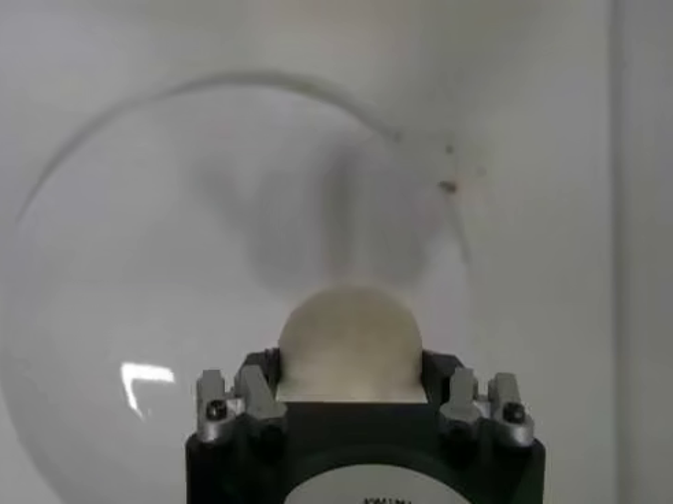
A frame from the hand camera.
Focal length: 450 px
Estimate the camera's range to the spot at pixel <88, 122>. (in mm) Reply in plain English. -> In this image, the depth of the spot at pixel <88, 122> is roughly 305 millimetres.
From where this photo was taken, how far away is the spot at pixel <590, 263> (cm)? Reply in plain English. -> The camera is separated from the spot at pixel <590, 263> by 37.0 centimetres.
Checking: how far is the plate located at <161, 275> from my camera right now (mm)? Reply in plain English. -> The plate located at <161, 275> appears at a camera distance of 305 millimetres.
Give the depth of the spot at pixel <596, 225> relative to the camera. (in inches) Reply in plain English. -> The spot at pixel <596, 225> is at a depth of 14.7 inches.
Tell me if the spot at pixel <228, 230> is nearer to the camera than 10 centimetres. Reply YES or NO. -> NO
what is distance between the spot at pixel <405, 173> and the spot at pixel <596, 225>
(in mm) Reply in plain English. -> Measured in 3D, the distance from the spot at pixel <405, 173> to the spot at pixel <596, 225> is 171 millimetres.
